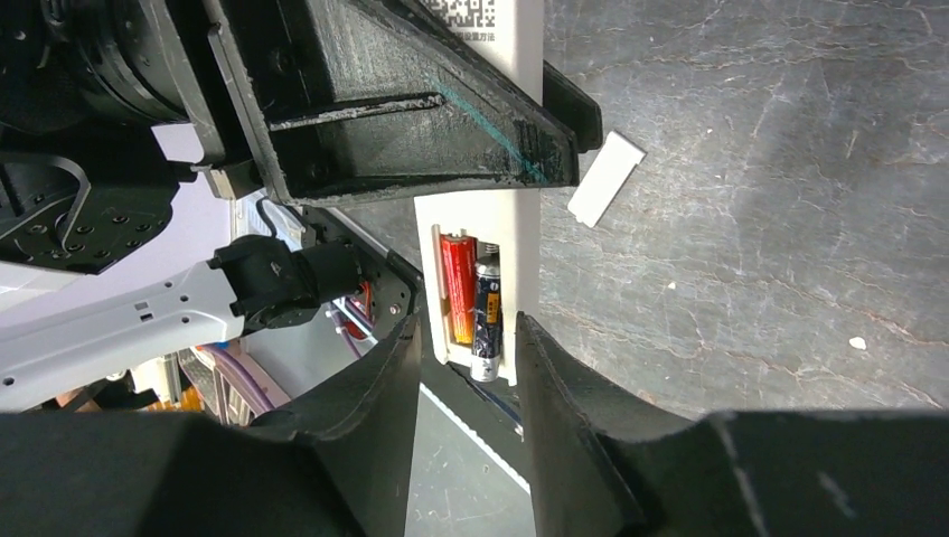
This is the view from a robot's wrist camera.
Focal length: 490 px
The red battery at (459, 246) lies ahead of the gripper tips, along the gripper axis, by 2 cm.
